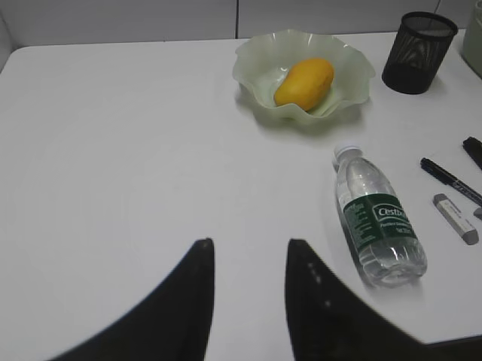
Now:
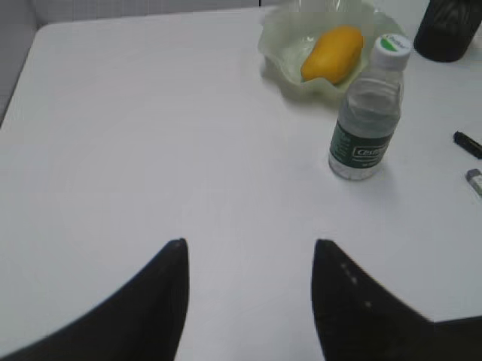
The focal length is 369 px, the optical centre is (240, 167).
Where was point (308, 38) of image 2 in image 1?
[282, 68]
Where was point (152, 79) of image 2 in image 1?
[126, 101]
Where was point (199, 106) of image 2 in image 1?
[172, 128]
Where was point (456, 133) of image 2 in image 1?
[423, 159]
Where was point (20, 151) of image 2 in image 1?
out of view
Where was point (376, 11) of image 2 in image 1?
[346, 45]
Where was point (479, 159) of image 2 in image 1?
[444, 183]
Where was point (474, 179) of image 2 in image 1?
[441, 203]
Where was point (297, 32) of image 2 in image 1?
[272, 62]
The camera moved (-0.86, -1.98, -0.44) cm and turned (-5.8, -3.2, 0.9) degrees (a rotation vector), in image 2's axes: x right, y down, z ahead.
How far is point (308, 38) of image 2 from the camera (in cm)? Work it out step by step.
Same point in image 1: (282, 68)
Lens distortion: small
Corrected for the turn = (282, 68) rotated by (5.8, 3.2, -0.9) degrees = (303, 25)
Shift in y = 25 - 38 = -13 px
Pixels from centre = 25 - 167 = -142 px
Depth = (focal length * move down - pixels from centre * move ahead) / shift = (369 * (-1.98) - (-142) * (-0.44)) / (-13) = (-730.62 - 62.48) / (-13) = -793.1 / (-13) = 61.0 cm
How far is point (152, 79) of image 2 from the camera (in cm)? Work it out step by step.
Same point in image 1: (126, 101)
Lens distortion: small
Corrected for the turn = (126, 101) rotated by (5.8, 3.2, -0.9) degrees = (145, 65)
Shift in y = 65 - 79 = -14 px
Pixels from centre = 65 - 167 = -102 px
Depth = (focal length * move down - pixels from centre * move ahead) / shift = (369 * (-1.98) - (-102) * (-0.44)) / (-14) = (-730.62 - 44.88) / (-14) = -775.5 / (-14) = 55.4 cm
